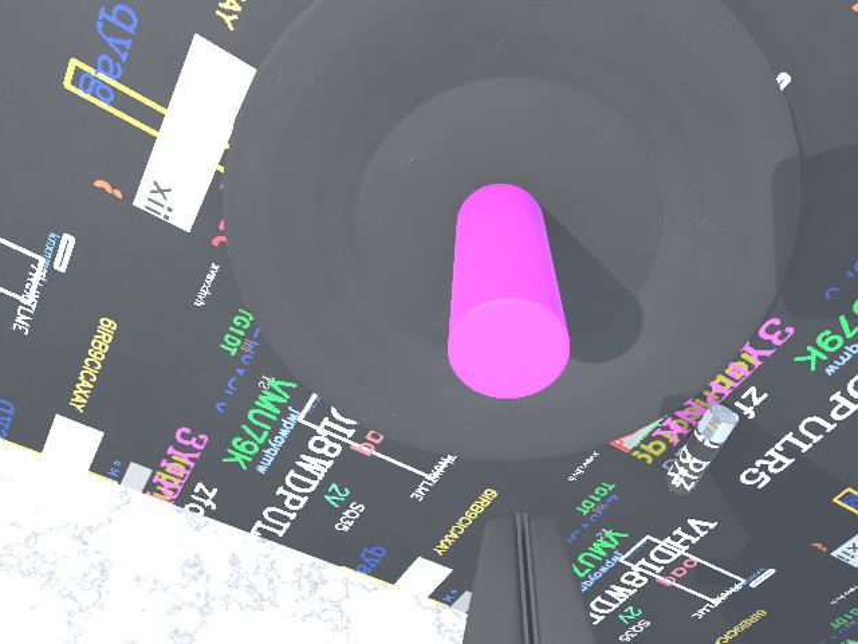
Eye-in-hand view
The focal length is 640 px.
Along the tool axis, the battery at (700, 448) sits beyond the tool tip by 15 centimetres.
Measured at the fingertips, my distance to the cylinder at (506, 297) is 7 centimetres.
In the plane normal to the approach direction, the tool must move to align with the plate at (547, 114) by 2 centimetres to the right and 4 centimetres up.
